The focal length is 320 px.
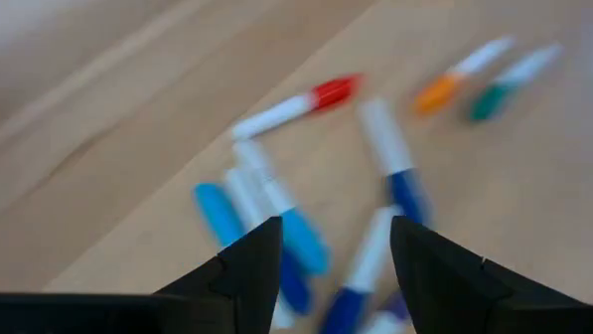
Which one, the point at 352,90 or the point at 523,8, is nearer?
the point at 352,90

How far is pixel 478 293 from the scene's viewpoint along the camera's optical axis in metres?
0.057

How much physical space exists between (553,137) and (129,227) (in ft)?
0.958

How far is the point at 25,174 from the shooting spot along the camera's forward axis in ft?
0.581

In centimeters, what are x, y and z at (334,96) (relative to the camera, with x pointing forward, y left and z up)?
(21.2, -2.5, 4.6)

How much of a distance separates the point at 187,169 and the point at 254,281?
0.426ft

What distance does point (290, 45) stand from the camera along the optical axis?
0.749 ft

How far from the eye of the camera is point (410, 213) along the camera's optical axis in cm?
18.9

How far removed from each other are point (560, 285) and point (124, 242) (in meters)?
0.263

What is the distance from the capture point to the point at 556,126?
0.237 m

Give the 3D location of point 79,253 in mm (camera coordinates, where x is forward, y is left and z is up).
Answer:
(168, 115, -46)

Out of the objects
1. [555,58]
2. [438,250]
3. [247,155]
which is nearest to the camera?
[438,250]

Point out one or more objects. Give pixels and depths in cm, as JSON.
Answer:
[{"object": "red-capped pen", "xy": [295, 103], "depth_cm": 20.5}]

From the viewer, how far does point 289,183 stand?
19.6 cm

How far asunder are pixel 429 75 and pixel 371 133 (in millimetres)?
69

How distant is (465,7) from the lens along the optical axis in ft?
0.864

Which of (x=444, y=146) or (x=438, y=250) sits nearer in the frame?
(x=438, y=250)

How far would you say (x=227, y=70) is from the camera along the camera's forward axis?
0.707 ft
